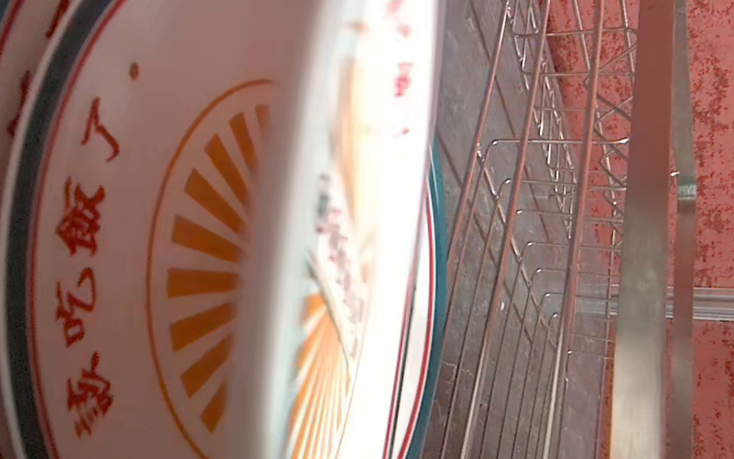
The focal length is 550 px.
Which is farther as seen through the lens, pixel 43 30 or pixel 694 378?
pixel 694 378

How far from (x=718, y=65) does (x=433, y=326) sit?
527 millimetres

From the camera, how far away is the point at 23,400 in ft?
0.262

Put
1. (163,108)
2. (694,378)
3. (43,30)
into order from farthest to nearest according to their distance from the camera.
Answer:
1. (694,378)
2. (163,108)
3. (43,30)

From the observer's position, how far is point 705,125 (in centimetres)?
66.8

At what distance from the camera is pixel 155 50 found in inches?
4.11

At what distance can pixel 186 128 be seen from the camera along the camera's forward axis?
111 mm

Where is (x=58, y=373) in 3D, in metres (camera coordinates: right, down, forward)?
(-0.052, 0.023, 0.085)

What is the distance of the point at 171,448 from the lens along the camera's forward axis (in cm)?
10.6

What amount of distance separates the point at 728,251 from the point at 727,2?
0.381 metres

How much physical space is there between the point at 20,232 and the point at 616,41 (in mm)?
631

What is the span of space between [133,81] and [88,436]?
62mm

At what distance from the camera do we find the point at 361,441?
15.3cm

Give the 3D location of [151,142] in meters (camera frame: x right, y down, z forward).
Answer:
(-0.043, -0.016, 0.103)

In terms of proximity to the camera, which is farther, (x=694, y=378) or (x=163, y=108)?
(x=694, y=378)

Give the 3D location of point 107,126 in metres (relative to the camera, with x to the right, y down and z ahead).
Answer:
(-0.048, -0.018, 0.094)

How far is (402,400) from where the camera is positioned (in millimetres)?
196

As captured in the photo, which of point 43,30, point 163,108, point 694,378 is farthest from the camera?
point 694,378

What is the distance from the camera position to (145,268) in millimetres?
102

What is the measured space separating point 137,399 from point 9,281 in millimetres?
34

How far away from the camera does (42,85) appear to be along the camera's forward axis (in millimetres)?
83
